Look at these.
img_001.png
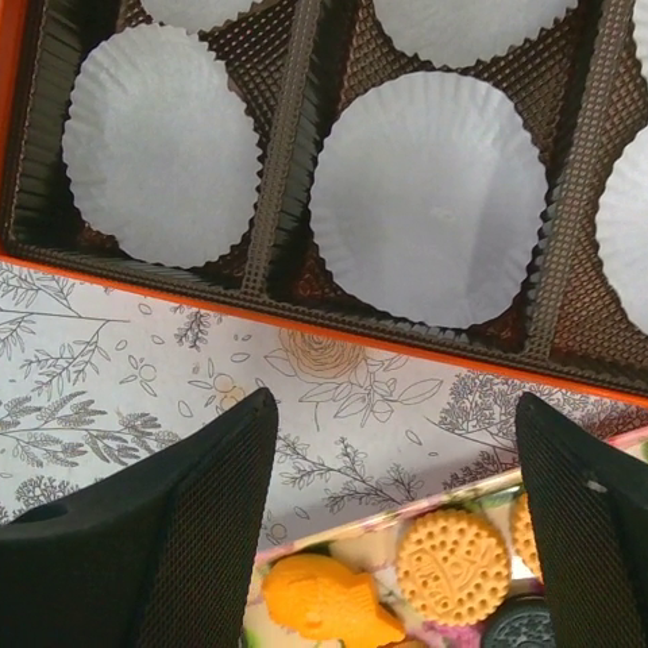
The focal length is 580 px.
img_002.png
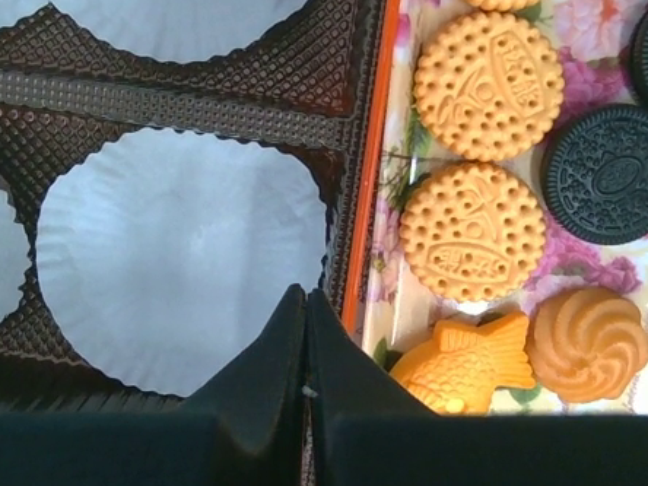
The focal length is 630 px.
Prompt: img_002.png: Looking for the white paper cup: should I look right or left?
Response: Left

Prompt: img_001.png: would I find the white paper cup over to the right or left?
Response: Right

